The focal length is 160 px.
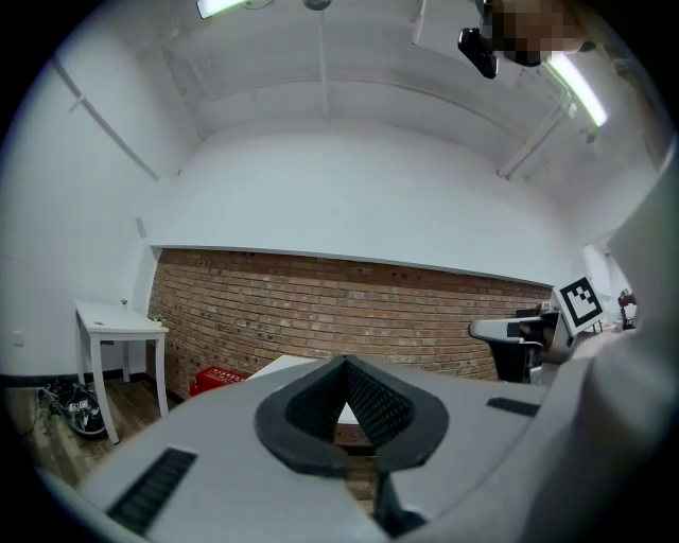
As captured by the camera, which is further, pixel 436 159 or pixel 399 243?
pixel 436 159

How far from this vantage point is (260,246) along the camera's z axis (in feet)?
3.29

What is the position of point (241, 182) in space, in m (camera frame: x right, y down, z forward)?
(-0.865, -0.785, 1.153)

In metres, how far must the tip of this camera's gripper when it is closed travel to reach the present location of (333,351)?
0.97

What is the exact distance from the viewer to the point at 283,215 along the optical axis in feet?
3.48

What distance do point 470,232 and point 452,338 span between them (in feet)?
2.71

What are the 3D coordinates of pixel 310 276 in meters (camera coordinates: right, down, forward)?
(-0.213, 0.023, 1.101)

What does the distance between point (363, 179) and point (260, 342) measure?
1411mm

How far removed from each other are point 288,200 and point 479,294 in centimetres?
168.5

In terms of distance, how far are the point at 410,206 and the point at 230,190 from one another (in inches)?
58.29

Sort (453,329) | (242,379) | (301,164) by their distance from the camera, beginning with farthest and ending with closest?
1. (301,164)
2. (453,329)
3. (242,379)

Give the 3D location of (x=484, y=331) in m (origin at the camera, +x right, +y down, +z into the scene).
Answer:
(0.200, 0.082, 0.172)

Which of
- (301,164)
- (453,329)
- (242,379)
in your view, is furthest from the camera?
(301,164)

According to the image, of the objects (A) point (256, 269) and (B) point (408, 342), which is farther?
(A) point (256, 269)

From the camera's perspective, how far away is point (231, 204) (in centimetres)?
109.6

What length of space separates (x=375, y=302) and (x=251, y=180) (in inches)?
55.28

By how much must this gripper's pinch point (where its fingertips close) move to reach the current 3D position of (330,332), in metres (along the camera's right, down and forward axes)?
(-0.076, 0.335, 0.894)

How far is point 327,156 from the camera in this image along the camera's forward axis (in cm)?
121.0

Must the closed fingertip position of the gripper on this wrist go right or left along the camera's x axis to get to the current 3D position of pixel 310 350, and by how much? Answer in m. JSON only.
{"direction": "left", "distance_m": 0.207}

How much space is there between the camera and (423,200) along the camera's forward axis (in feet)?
3.58

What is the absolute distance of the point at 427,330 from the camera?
3.308 feet

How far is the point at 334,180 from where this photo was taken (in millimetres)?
1136

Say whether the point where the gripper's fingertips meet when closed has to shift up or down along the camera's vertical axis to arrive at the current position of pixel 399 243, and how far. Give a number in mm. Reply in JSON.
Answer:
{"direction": "up", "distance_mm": 250}

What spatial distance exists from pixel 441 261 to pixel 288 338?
3.809 ft

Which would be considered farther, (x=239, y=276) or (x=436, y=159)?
(x=436, y=159)

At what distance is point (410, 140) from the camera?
1259mm

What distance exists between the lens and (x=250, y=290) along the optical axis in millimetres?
1070
